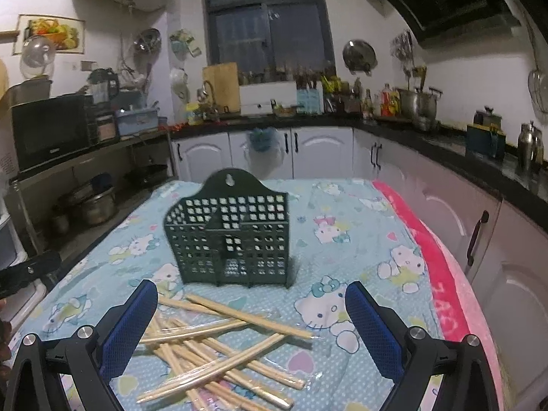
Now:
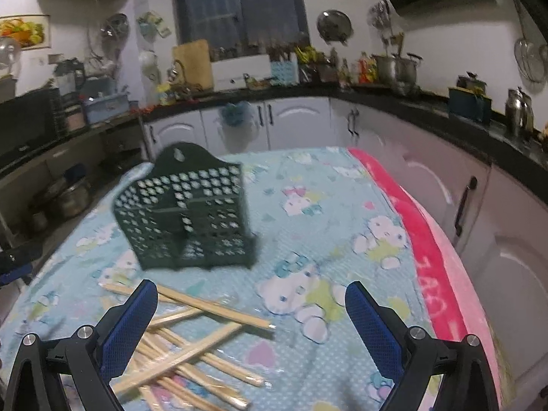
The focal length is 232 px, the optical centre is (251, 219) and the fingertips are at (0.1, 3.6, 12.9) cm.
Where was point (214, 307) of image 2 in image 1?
[258, 320]
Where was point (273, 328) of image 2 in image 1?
[312, 339]
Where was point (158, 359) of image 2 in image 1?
[205, 365]
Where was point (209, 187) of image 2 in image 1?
[255, 212]
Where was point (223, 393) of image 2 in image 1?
[267, 395]
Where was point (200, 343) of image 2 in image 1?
[246, 351]
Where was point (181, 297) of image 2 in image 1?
[227, 310]
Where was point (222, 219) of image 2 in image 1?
[268, 243]
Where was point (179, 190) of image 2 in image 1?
[226, 212]
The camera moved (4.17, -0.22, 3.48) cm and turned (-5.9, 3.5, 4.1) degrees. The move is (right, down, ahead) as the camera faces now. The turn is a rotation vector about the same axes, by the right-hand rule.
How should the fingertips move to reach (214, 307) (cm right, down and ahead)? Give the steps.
In image 1: (258, 320)
Lens distortion: too large to triangulate
Estimated depth ≈ 23.8 cm
Right of the camera ≈ -4.1 cm
Down from the camera ≈ 9.7 cm
From the fingertips = (right, down, depth) - fingertips = (-4.1, 9.7, 23.8) - (0.1, 3.6, 12.9) = (-4.2, 6.1, 10.9) cm
Between the fingers? no
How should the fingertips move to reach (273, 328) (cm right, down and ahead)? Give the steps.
In image 1: (312, 339)
Lens distortion: too large to triangulate
Estimated depth ≈ 22.2 cm
Right of the camera ≈ 2.3 cm
Down from the camera ≈ 11.3 cm
From the fingertips = (right, down, depth) - fingertips = (2.3, 11.3, 22.2) - (0.1, 3.6, 12.9) = (2.2, 7.7, 9.3) cm
Between the fingers? no
